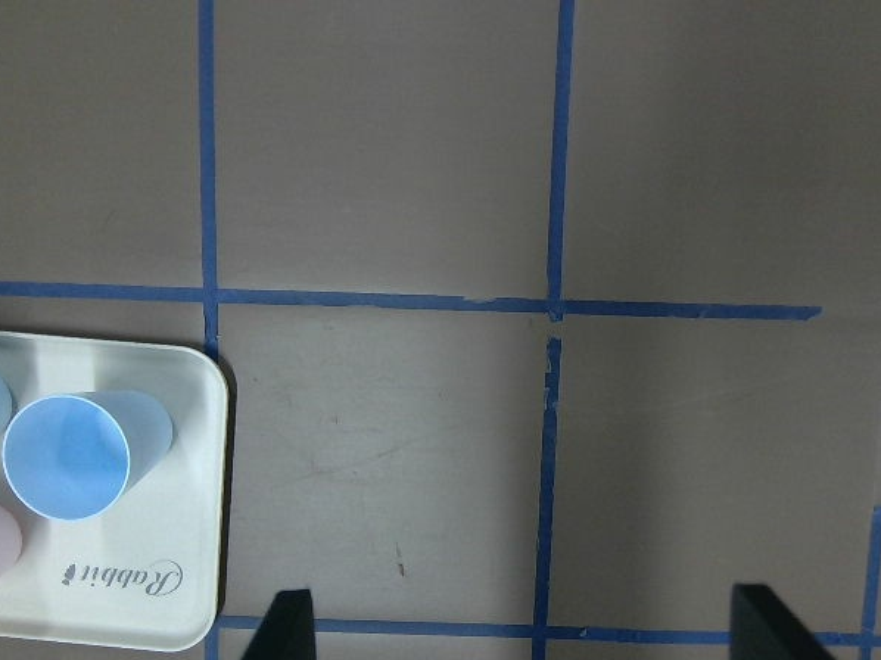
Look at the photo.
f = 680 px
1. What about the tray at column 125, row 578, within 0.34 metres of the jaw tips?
No.
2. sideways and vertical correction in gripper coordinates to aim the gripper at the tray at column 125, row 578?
Left: 0.263 metres, then down: 0.142 metres.
